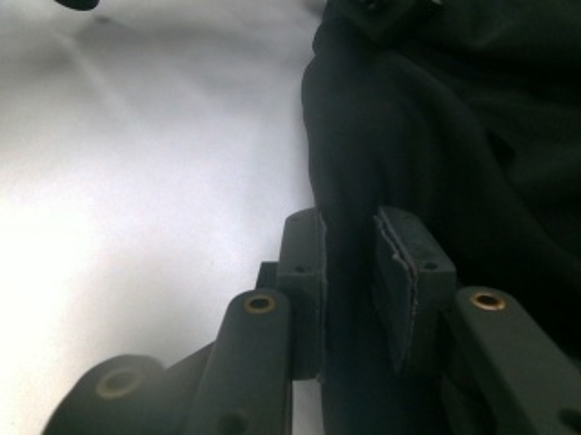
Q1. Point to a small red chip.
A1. Not in this picture.

